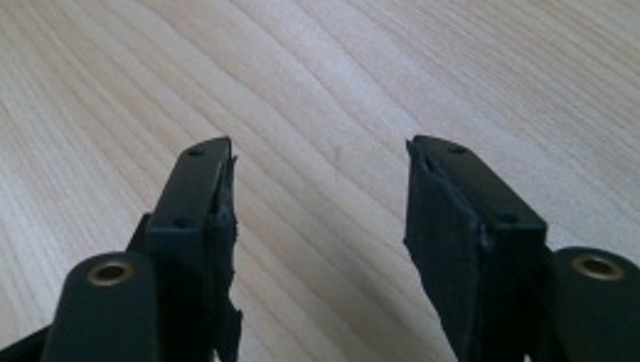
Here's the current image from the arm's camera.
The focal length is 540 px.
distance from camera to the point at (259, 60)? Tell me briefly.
Along the camera's viewing axis, the point at (259, 60) is 16.0cm out.
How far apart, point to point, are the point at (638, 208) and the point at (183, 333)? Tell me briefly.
The segment joining the point at (638, 208) and the point at (183, 333) has a length of 11.6cm.
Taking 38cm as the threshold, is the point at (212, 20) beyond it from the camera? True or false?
false
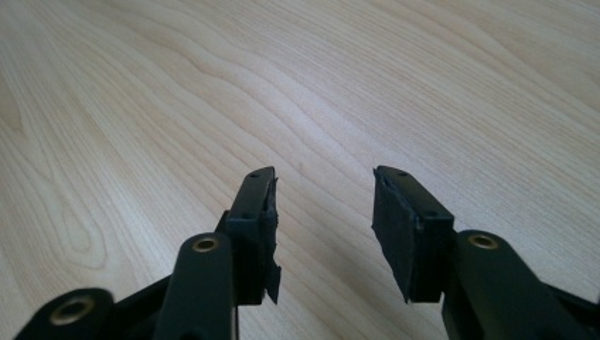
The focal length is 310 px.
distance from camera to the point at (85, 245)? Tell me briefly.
Along the camera's viewing axis, the point at (85, 245) is 15.5cm out.
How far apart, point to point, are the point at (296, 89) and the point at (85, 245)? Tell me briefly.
The segment joining the point at (296, 89) and the point at (85, 245) has a length of 13.8cm.
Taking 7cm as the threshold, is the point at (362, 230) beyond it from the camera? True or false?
true
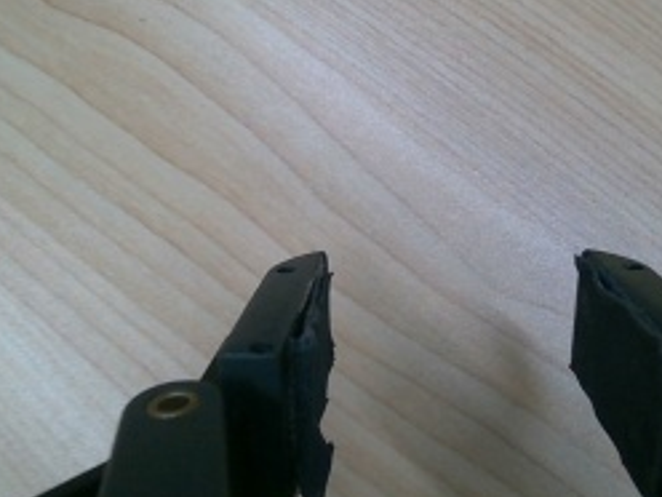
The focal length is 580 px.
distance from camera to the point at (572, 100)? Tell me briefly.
Along the camera's viewing axis, the point at (572, 100) is 13.5cm out.
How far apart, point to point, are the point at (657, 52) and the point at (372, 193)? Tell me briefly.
The segment joining the point at (657, 52) and the point at (372, 193) has a length of 8.1cm.
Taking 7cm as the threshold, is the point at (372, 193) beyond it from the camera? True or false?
true
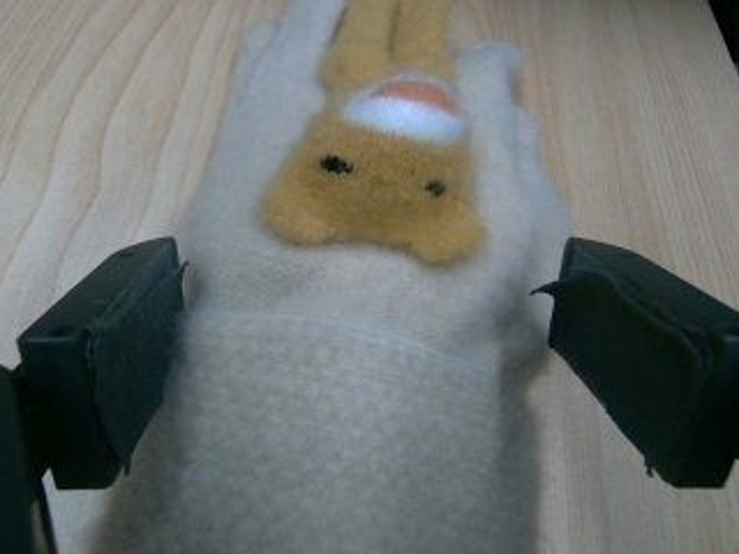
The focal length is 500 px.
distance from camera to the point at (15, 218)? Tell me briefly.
Along the camera's viewing axis, the point at (15, 218) is 13.1cm out.
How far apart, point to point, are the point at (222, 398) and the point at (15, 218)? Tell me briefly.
The segment joining the point at (222, 398) and the point at (15, 218) has a length of 10.2cm.
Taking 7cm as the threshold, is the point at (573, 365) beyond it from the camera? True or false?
true
